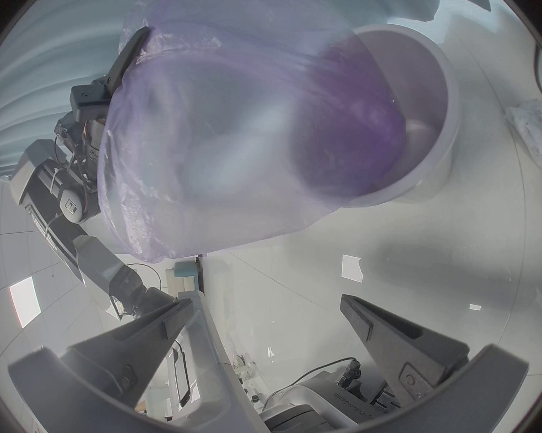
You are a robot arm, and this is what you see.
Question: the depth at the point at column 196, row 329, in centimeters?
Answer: 22.2 centimeters

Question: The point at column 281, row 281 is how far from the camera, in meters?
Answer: 0.668 meters

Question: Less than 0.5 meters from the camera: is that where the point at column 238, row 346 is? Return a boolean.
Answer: false

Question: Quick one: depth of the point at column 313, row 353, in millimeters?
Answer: 461 millimeters

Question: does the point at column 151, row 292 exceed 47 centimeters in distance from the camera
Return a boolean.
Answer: false

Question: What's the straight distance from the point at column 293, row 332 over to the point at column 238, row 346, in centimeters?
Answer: 101.5 centimeters

